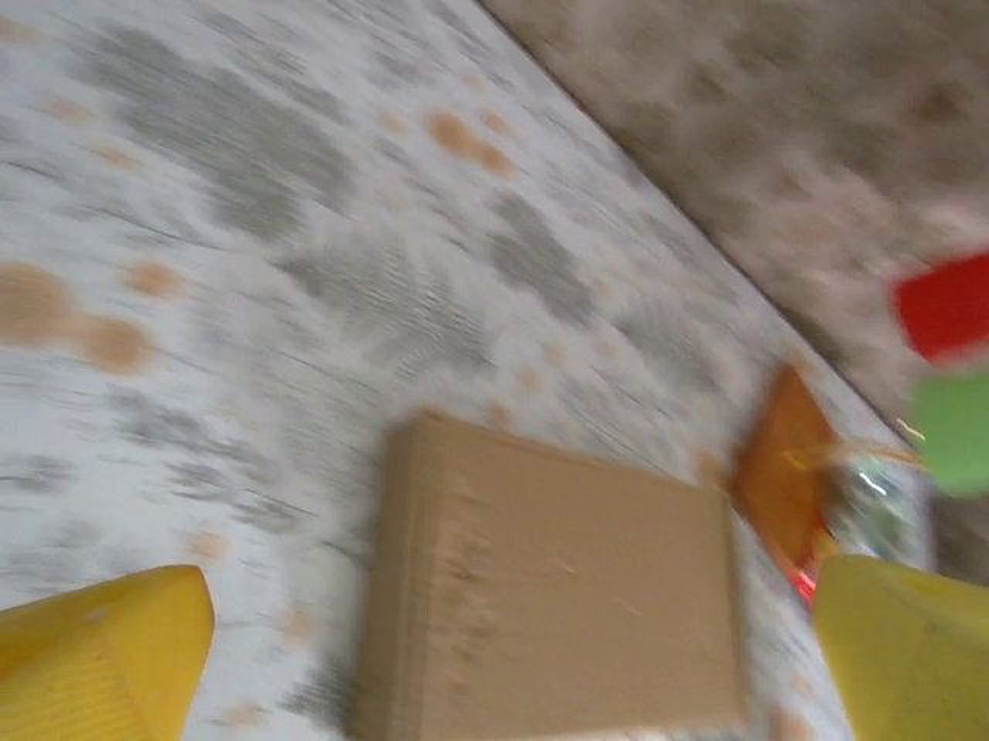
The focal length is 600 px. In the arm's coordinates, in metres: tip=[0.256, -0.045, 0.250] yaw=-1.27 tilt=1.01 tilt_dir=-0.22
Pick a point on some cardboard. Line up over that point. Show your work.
Cardboard: pixel (553, 593)
Where the gripper would land: (185, 604)
Gap right in the picture: about 0.181 m
Gap up in the picture: about 0.005 m
Picture right, in the arm's axes = (cos(yaw), sin(yaw)) = (cos(-1.27), sin(-1.27)) = (0.296, -0.955)
Picture up, in the arm's axes = (-sin(yaw), cos(yaw)) = (0.955, 0.296)
Move = gap right * picture right + gap up * picture up = 0.181 * (0.296, -0.955) + 0.005 * (0.955, 0.296) = (0.058, -0.171) m
Target = tip + move = (0.256, -0.045) + (0.058, -0.171) = (0.314, -0.216) m
Distance to move = sqrt(0.058^2 + (-0.171)^2) = 0.181 m
Lined up before the move (within 0.02 m)? 0.181 >= 0.02, so no
